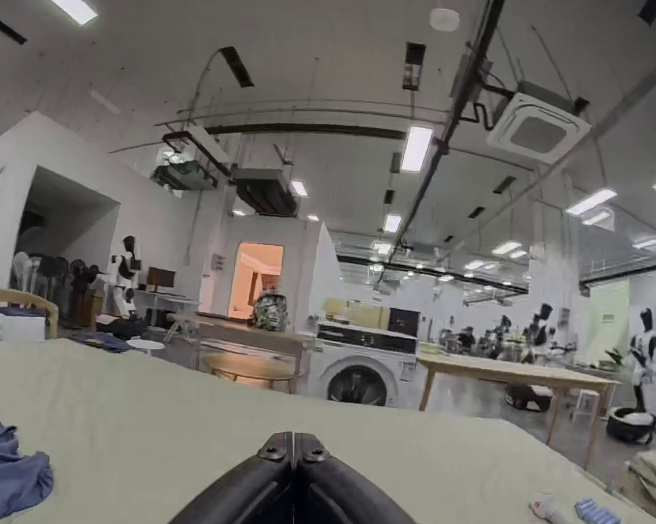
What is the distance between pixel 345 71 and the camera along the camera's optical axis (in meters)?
4.697

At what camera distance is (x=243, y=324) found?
1.905 m

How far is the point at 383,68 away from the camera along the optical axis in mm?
4491

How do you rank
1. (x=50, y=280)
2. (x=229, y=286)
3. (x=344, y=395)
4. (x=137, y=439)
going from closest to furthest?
(x=137, y=439), (x=344, y=395), (x=50, y=280), (x=229, y=286)

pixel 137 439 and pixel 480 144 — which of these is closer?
pixel 137 439

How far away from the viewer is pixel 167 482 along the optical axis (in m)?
0.333

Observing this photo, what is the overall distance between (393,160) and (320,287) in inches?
152.24

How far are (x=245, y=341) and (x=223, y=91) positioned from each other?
5855mm

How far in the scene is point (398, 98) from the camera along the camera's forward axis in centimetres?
511.6

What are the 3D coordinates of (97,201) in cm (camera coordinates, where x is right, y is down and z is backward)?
(-427.2, -134.4, -426.5)

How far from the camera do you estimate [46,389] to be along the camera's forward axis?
1.482 feet

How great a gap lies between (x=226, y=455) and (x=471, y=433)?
81.3cm

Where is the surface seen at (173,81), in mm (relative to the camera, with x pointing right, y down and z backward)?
(-3114, -4072, -4928)

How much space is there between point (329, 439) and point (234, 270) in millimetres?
6603

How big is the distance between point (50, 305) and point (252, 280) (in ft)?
19.382

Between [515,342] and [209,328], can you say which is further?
[515,342]

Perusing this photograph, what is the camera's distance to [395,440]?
2.327 feet

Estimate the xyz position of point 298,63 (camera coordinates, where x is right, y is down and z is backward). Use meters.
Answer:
(-0.408, -3.701, -4.584)

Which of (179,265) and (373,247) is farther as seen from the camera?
(373,247)

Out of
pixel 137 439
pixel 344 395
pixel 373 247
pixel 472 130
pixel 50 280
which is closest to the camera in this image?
pixel 137 439

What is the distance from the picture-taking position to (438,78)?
175.83 inches

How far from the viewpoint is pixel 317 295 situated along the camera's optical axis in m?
7.294

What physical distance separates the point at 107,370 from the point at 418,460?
3.344ft
